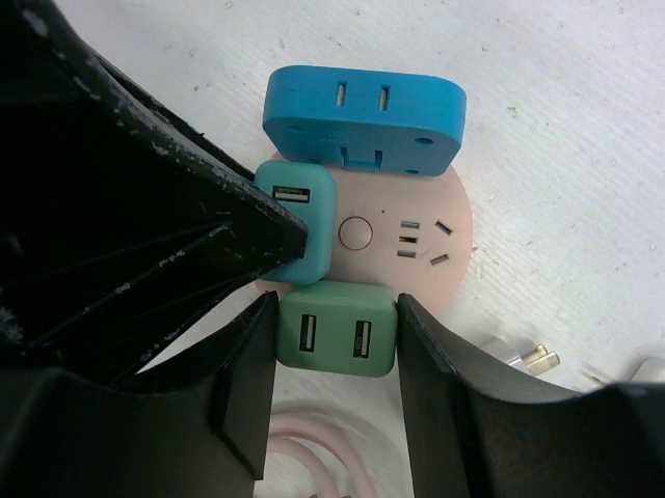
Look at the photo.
[request] Which has more distance from the camera: the spot at pixel column 344, row 351 or the spot at pixel column 444, row 364?
[reply] the spot at pixel column 344, row 351
[request] Need the closer of the spot at pixel column 324, row 70 and the spot at pixel column 135, row 250 to the camera.
[reply] the spot at pixel column 135, row 250
[request] How much distance lies between the spot at pixel column 632, row 202 and the spot at pixel column 344, row 351, point to point?
[reply] 16.1cm
[request] Say how far the spot at pixel column 324, row 70 is from the spot at pixel column 444, row 364.
[reply] 8.7cm
